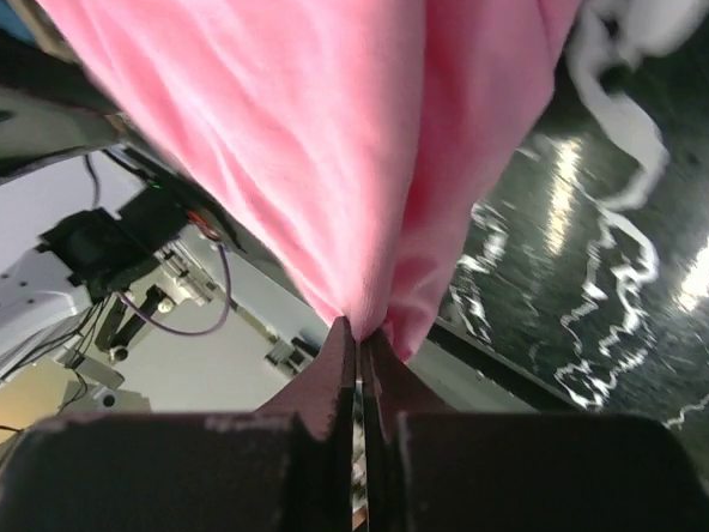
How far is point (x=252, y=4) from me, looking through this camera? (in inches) around 5.3 inches
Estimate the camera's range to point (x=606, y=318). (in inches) around 6.6 inches
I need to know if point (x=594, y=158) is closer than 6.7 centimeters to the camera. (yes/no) no
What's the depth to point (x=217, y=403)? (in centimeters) around 240.1 centimeters
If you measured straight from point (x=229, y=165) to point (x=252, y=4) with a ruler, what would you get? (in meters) around 0.054 meters
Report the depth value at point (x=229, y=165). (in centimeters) around 16.9 centimeters
